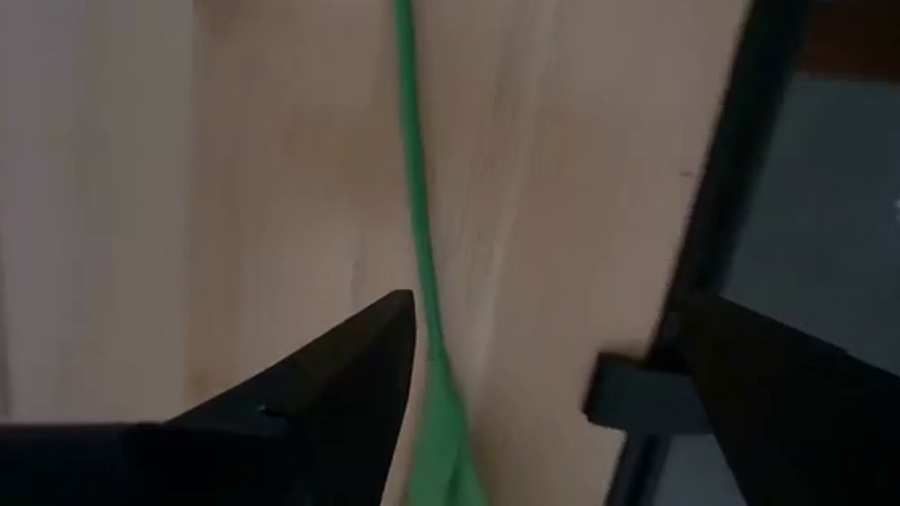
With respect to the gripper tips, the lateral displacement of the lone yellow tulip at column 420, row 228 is 0.035 meters left.
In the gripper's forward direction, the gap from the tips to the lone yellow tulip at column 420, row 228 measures 0.048 meters.
